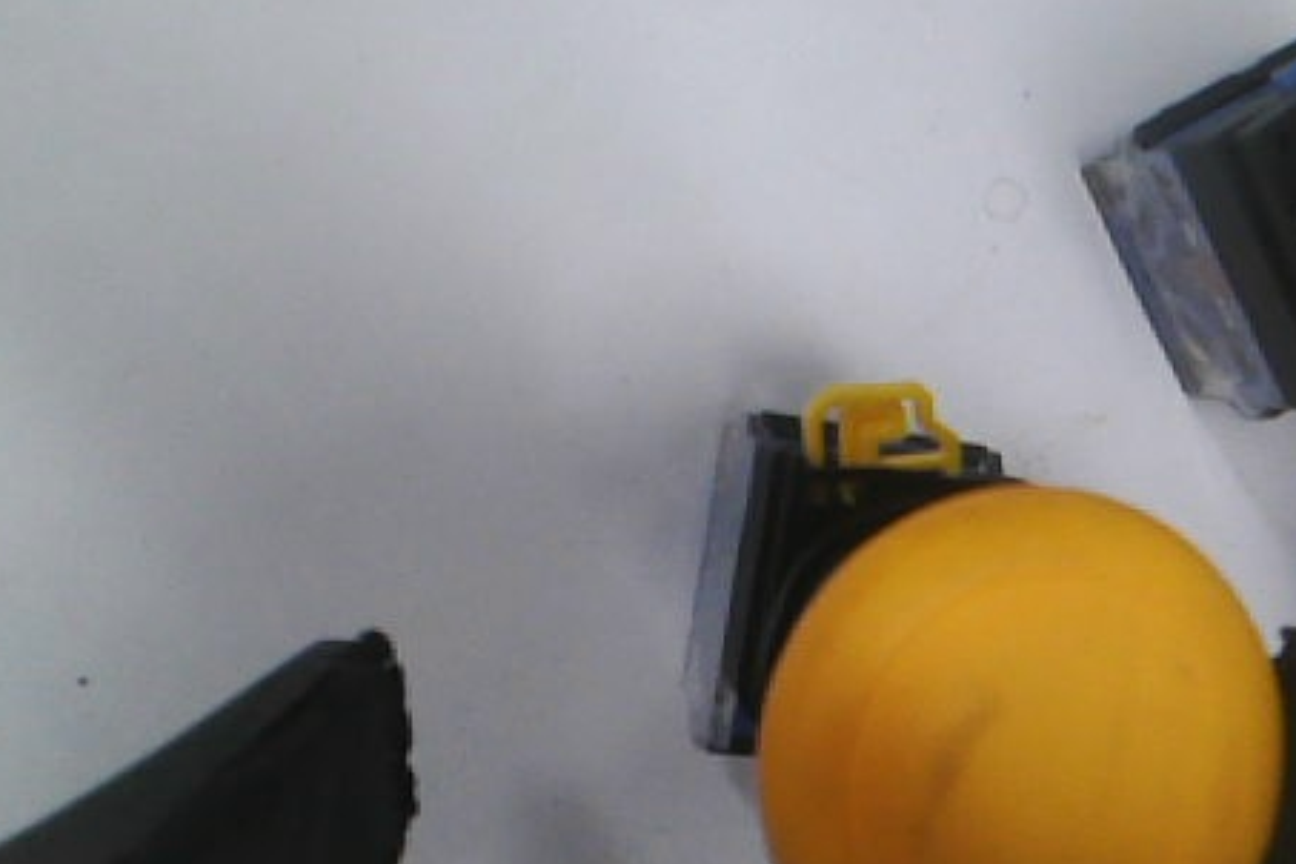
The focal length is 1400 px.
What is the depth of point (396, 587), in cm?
15.9
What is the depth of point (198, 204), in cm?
15.2
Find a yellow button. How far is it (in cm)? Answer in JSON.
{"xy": [1025, 716], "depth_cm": 9.6}
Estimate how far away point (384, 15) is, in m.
0.155
